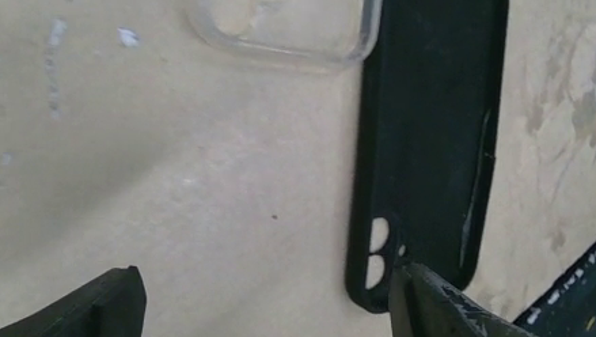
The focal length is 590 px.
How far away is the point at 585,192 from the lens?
13.71 inches

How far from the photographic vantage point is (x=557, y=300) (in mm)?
349

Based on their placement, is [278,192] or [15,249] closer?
[15,249]

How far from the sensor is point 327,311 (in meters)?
0.255

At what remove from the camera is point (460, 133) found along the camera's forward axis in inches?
10.78

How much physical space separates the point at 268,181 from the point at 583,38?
0.206 metres

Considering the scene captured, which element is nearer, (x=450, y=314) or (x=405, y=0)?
(x=450, y=314)

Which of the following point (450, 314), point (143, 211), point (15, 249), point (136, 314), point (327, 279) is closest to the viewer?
point (450, 314)

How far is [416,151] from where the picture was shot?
0.261 m

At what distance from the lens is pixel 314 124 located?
0.766 feet

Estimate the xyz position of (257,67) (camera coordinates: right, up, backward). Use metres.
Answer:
(-0.015, 0.037, -0.215)

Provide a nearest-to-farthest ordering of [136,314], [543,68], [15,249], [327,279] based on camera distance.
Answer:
1. [136,314]
2. [15,249]
3. [327,279]
4. [543,68]

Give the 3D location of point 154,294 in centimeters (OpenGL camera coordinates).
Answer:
(-5.2, -4.5, -20.9)

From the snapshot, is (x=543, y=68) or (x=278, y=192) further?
(x=543, y=68)

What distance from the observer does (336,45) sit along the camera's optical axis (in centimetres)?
23.2

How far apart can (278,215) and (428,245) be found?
0.277 feet

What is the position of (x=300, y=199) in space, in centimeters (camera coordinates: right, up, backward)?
(0.1, -1.2, -23.6)

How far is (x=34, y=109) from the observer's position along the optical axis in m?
0.177

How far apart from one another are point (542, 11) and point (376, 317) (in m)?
0.175

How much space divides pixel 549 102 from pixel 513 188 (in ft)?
0.165

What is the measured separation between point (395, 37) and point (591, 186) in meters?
0.186

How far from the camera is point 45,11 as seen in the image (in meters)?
0.174

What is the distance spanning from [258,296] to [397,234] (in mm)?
71
